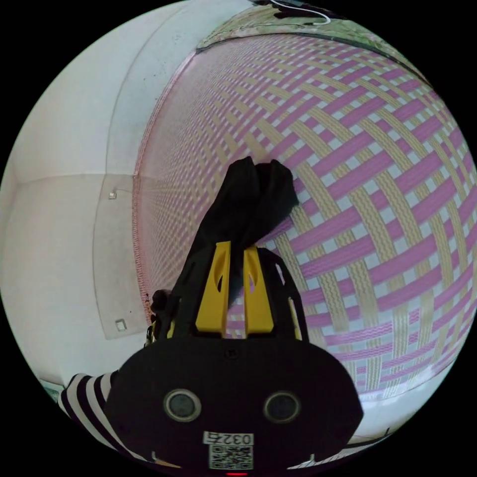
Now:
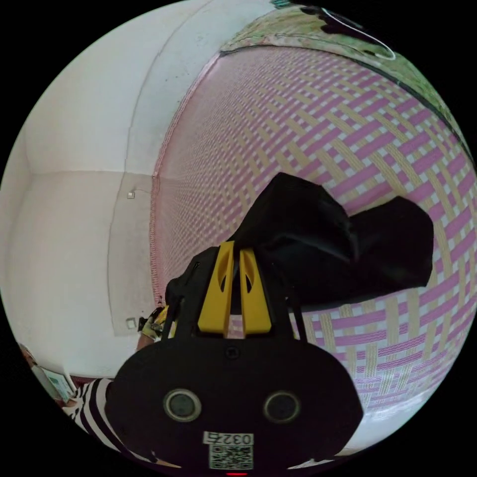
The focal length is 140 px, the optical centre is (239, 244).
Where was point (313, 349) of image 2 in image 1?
on the gripper
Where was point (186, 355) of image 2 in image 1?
on the gripper
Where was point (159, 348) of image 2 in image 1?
on the gripper
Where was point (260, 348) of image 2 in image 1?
on the gripper
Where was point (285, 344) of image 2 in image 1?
on the gripper
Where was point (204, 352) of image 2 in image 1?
on the gripper
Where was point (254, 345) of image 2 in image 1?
on the gripper
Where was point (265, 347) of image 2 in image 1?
on the gripper
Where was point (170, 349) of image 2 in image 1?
on the gripper
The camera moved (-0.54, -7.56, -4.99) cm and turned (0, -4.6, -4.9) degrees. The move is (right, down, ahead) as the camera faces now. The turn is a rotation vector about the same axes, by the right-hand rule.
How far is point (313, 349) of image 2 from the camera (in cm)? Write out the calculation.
Same point in image 1: it moves with the camera, so can't triangulate
Depth ≈ 4.4 cm
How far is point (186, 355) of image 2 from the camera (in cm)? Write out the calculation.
Same point in image 1: it moves with the camera, so can't triangulate
Depth ≈ 4.2 cm
